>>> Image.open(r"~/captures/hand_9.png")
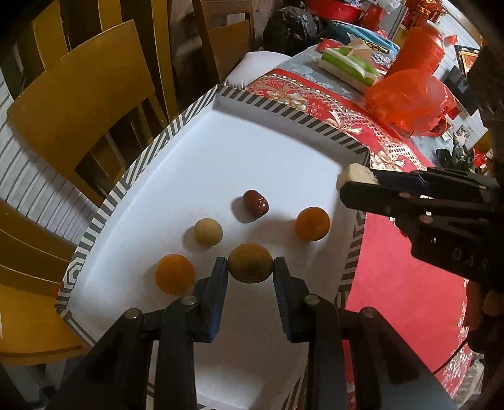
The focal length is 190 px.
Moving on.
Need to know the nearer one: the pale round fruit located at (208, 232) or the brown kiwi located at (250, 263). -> the brown kiwi
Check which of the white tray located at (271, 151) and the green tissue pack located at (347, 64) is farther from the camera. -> the green tissue pack
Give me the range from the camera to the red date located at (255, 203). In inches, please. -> around 7.0 in
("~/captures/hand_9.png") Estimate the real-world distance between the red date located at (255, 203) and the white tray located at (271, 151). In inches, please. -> around 3.3 in
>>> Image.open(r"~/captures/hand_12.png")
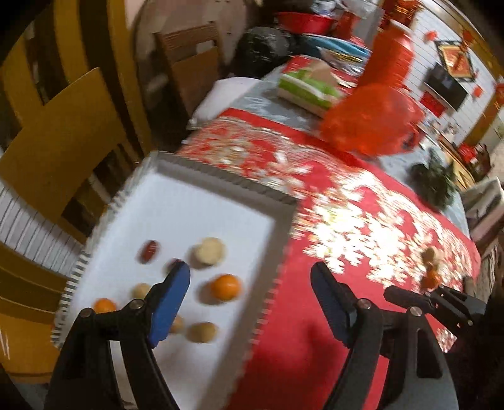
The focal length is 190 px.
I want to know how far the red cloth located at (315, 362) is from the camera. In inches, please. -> around 6.8 in
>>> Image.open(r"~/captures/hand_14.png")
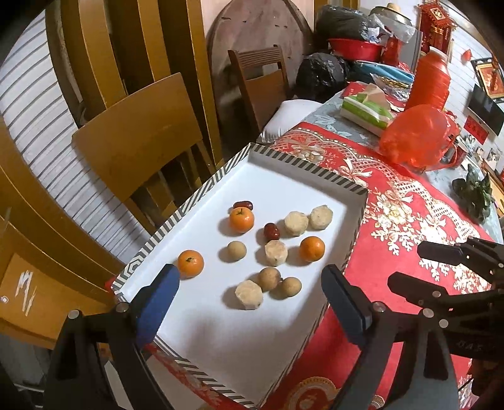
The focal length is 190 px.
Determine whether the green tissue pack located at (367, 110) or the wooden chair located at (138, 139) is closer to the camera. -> the green tissue pack
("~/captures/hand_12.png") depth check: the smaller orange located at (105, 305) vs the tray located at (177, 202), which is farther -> the tray
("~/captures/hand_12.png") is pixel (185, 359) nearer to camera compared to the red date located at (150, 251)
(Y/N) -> Y
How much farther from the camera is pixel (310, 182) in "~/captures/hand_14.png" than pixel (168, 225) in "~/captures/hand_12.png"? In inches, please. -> 3.1 in
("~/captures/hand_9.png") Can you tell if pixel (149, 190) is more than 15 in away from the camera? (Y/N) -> N
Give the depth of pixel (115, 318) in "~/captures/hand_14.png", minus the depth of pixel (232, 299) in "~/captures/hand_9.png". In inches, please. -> -3.7 in
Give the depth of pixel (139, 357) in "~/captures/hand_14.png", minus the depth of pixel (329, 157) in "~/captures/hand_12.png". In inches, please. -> -11.5 in
